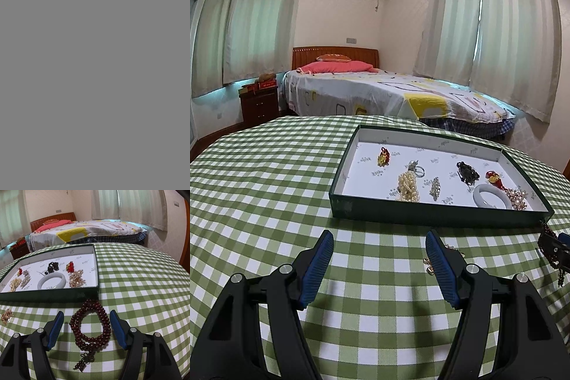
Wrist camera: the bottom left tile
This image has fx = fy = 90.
(1) Let me know the depth of the gold brooch at pixel (x=76, y=279).
1: 10.4 centimetres
2: 18.1 centimetres
3: 31.5 centimetres
Solution: 2
(2) does the spot at (x=114, y=265) sit further than 50 centimetres away from the lens
1: Yes
2: No
Solution: 2
(3) Work out how far the spot at (x=110, y=307) is from the camera's viewpoint.
1: 8.7 centimetres
2: 14.4 centimetres
3: 39.4 centimetres
4: 23.8 centimetres
Solution: 2
(4) The spot at (x=67, y=360) is how far from the camera?
1: 12.4 centimetres
2: 8.1 centimetres
Solution: 2
(5) Does the dark green tray at pixel (x=45, y=295) sit beyond the 6 centimetres mark from the camera?
1: No
2: Yes
Solution: 2
(6) The spot at (x=119, y=221) and the spot at (x=106, y=247): which one is nearer to the camera?
1: the spot at (x=106, y=247)
2: the spot at (x=119, y=221)
Solution: 1
(7) Out of the spot at (x=97, y=303) and the spot at (x=51, y=354), which is closer in?
1: the spot at (x=51, y=354)
2: the spot at (x=97, y=303)
Solution: 1
